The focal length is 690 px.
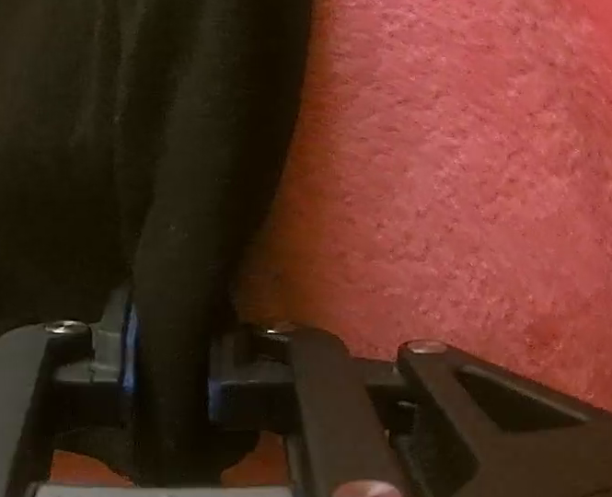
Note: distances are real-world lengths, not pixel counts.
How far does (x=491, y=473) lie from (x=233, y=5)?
11.5cm

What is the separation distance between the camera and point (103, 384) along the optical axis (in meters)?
0.09

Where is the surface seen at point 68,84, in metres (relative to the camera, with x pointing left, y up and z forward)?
(0.059, 0.041, 0.160)

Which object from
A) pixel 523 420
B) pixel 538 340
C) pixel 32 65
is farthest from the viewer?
pixel 32 65

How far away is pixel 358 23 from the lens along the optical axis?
14.7 centimetres

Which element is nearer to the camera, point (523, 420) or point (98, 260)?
point (523, 420)

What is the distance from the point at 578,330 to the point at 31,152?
0.413ft

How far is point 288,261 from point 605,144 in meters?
0.07

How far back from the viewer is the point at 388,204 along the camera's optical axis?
0.458 ft

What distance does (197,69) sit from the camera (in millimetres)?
145

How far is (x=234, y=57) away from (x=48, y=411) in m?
0.09

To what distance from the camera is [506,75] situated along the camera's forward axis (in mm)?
129

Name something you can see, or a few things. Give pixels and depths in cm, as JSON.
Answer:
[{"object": "pink blanket", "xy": [567, 75], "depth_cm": 12.3}]

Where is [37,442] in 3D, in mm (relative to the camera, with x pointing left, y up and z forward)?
(27, -21, 67)

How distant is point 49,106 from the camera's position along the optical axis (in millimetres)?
157

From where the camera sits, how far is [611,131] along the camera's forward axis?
11.9 cm

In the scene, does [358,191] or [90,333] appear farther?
[358,191]

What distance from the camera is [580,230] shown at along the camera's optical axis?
0.12 m
